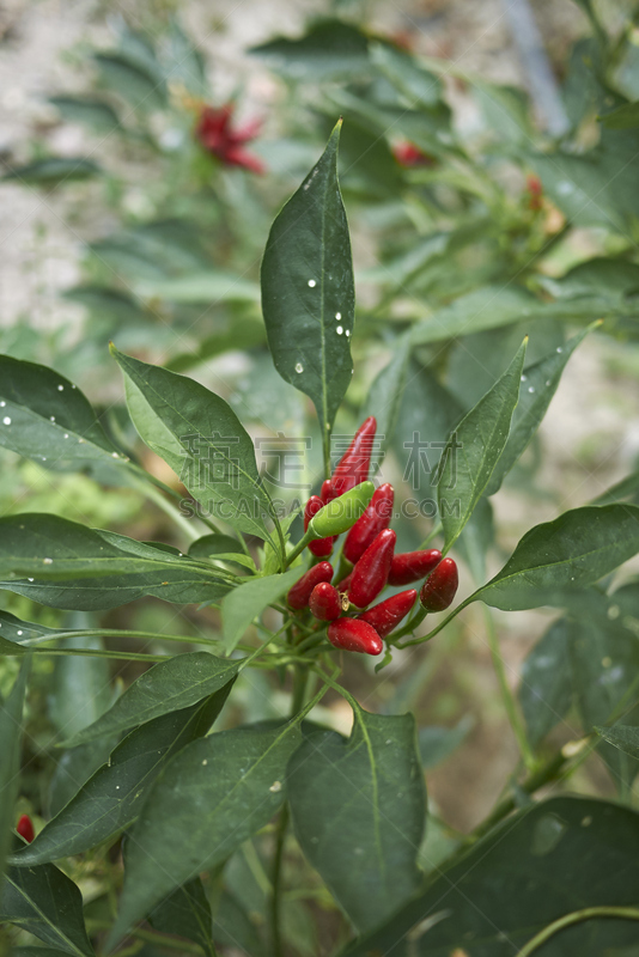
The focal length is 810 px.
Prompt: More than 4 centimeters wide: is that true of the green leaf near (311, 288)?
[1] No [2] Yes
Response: 1

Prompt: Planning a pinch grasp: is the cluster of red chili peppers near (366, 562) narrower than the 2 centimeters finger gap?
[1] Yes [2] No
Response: 2

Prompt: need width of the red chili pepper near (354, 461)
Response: 0.7 centimeters

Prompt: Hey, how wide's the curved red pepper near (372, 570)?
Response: 0.8 centimeters

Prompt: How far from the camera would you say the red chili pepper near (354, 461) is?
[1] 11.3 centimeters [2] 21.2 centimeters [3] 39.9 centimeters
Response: 2

